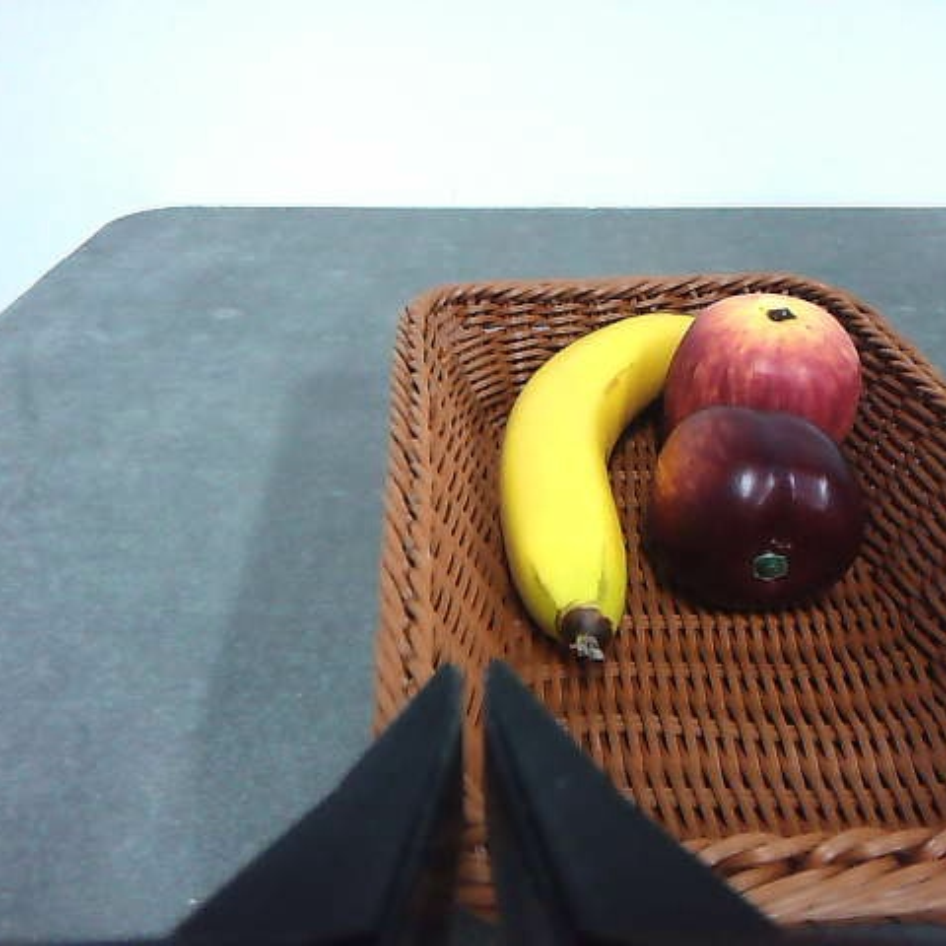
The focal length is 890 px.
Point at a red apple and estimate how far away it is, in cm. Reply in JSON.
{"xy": [767, 353], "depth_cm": 31.4}
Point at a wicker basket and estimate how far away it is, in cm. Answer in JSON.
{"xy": [874, 749], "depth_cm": 24.9}
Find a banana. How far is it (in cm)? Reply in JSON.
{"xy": [570, 412], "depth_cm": 32.2}
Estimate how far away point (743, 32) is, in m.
0.661
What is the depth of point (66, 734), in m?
0.260
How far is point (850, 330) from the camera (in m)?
0.365
